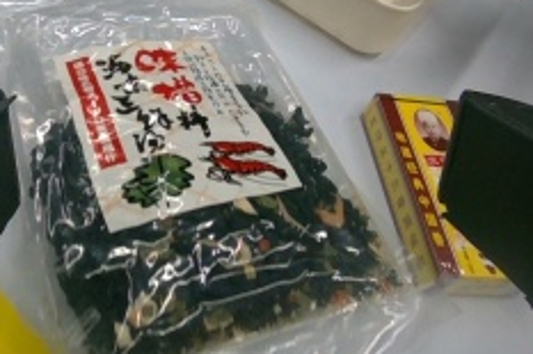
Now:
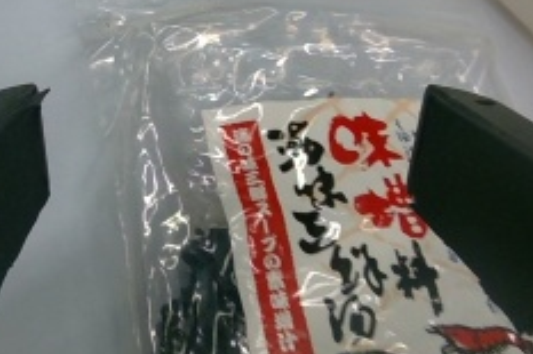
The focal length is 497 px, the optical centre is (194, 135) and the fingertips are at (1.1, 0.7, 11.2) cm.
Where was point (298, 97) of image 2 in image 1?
[116, 44]
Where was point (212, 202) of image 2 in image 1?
[62, 100]
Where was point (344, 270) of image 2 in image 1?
[145, 120]
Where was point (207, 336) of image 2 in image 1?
[59, 160]
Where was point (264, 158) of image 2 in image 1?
[93, 73]
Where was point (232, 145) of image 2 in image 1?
[72, 69]
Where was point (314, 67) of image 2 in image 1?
[127, 30]
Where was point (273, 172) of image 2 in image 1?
[99, 79]
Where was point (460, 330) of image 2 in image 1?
[223, 143]
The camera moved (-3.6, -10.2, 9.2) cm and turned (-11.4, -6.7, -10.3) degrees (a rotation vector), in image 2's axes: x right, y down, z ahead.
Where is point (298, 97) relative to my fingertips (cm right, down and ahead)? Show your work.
In image 1: (116, 44)
Lens distortion: small
Without the rotation = (116, 44) rotated by (11.4, 6.7, 10.3) degrees = (199, -70)
Parallax in y = -70 - 97 = -167 px
Pixels from centre = -70 - 135 = -205 px
Depth = (focal length * move down - pixels from centre * move ahead) / parallax = (497 * (-10.2) - (-205) * 9.2) / (-167) = (-5069.4 - (-1886)) / (-167) = -3183.4 / (-167) = 19.1 cm
Right of the camera = (x - centre x) * depth / focal length = (298 - 194) * 19.1 / 497 = 4.0 cm
Down from the camera = (y - centre y) * depth / focal length = (97 - 135) * 19.1 / 497 = -1.5 cm
From the fingertips = (right, down, depth) - fingertips = (4.0, -1.5, 19.1) - (1.1, 0.7, 11.2) = (2.9, -2.2, 7.9) cm
Between the fingers? no
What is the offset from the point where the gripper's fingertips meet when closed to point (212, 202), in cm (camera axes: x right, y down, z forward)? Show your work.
In image 1: (62, 100)
Lens distortion: small
Without the rotation = (62, 100) rotated by (11.4, 6.7, 10.3) degrees = (136, -18)
Parallax in y = -18 - 202 = -220 px
Pixels from centre = -18 - 135 = -153 px
Depth = (focal length * move down - pixels from centre * move ahead) / parallax = (497 * (-10.2) - (-153) * 9.2) / (-220) = (-5069.4 - (-1407.6)) / (-220) = -3661.8 / (-220) = 16.6 cm
Right of the camera = (x - centre x) * depth / focal length = (212 - 194) * 16.6 / 497 = 0.6 cm
Down from the camera = (y - centre y) * depth / focal length = (202 - 135) * 16.6 / 497 = 2.2 cm
From the fingertips = (right, down, depth) - fingertips = (0.6, 2.2, 16.6) - (1.1, 0.7, 11.2) = (-0.5, 1.5, 5.4) cm
Between the fingers? no
